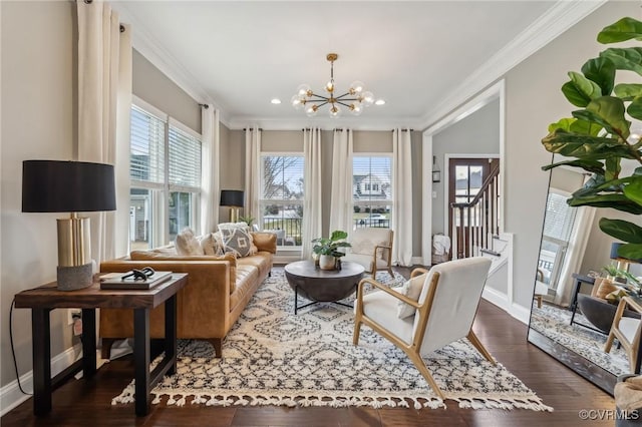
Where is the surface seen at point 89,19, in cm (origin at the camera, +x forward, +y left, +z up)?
(206, 168, 141)

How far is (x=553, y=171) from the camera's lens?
254cm

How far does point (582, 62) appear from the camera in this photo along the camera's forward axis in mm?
2352

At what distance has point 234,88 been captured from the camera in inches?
166

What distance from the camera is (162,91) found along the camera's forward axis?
3.39m

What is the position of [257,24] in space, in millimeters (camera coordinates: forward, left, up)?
(2678, 600, 1780)

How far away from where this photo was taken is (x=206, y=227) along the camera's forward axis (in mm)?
4445

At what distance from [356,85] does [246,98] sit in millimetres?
2325

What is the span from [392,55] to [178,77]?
2664 mm

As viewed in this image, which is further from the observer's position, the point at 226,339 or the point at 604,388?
the point at 226,339

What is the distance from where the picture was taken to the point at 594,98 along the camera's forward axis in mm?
957

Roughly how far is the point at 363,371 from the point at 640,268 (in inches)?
75.8

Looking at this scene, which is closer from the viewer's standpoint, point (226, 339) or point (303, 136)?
point (226, 339)

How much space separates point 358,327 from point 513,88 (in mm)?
3021

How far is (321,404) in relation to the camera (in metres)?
1.72

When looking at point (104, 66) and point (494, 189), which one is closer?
point (104, 66)

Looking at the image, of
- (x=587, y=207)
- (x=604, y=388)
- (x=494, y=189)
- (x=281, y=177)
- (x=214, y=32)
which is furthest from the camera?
(x=281, y=177)

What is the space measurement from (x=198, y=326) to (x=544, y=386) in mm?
2499

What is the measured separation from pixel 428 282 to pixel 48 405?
7.72 feet

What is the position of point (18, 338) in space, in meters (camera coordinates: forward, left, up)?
(1.73, 1.84, -0.76)

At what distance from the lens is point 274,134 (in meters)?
5.74

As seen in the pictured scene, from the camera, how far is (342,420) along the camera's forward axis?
1.61 metres

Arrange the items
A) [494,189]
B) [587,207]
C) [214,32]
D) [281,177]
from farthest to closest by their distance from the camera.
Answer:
[281,177], [494,189], [214,32], [587,207]
